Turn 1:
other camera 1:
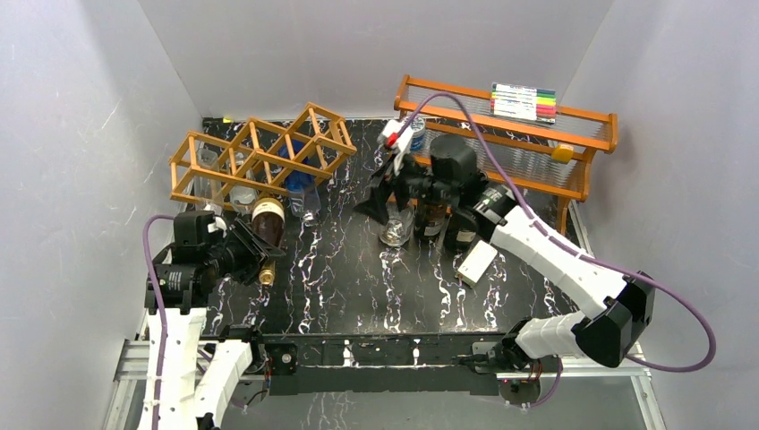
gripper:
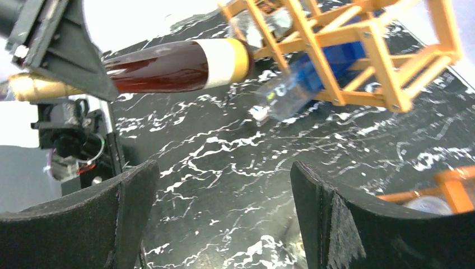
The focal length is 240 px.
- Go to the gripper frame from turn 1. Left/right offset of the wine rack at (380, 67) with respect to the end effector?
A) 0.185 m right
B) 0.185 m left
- A) 0.185 m right
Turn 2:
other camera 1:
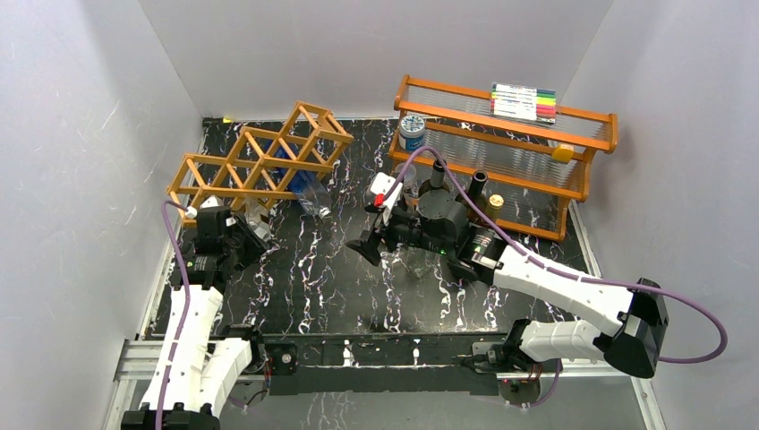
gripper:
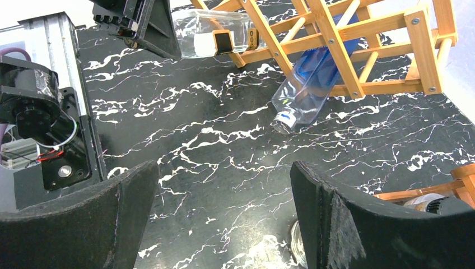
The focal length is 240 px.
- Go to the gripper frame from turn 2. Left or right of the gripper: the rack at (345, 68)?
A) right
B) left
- A) right
